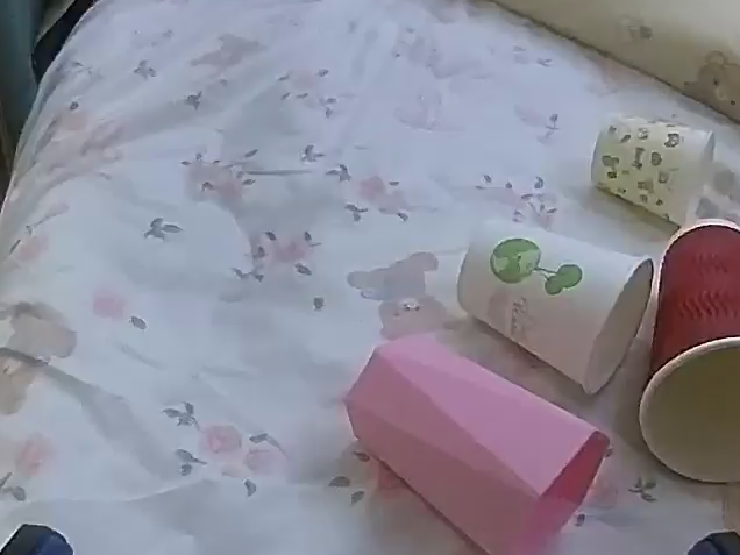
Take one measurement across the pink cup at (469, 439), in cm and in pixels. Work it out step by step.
True span: about 5.7 cm
Edges: (427, 502), (508, 381)
Span in the image = sqrt((508 - 427)^2 + (502 - 381)^2) = 146 px
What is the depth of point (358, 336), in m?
0.36
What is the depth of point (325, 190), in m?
0.43
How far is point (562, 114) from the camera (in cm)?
51.8
